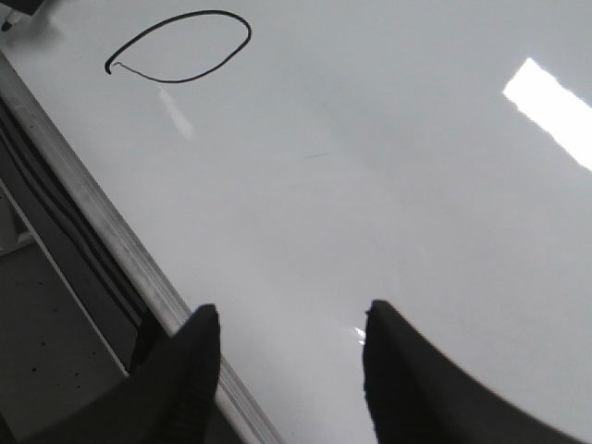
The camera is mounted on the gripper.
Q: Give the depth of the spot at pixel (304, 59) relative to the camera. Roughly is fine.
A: approx. 29 centimeters
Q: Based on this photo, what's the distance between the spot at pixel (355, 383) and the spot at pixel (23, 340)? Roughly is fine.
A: approx. 104 centimeters
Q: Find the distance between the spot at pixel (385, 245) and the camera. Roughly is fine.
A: approx. 27 centimeters
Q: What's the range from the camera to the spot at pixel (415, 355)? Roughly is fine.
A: approx. 9 centimeters
